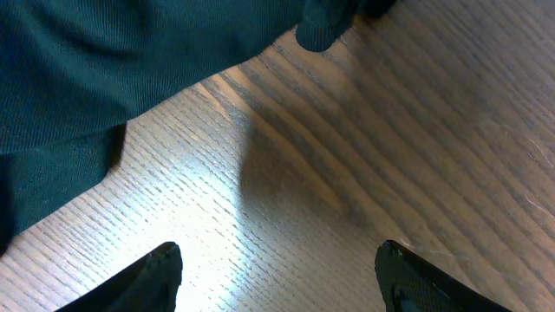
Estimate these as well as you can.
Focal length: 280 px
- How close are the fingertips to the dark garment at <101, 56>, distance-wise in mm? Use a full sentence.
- The dark garment at <101, 56> is located 109 millimeters from the end effector's fingertips.
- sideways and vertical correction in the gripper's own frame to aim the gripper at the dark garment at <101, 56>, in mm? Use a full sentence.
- To line the gripper up with the dark garment at <101, 56> in its own frame, it should move 75 millimeters to the left and 58 millimeters up.
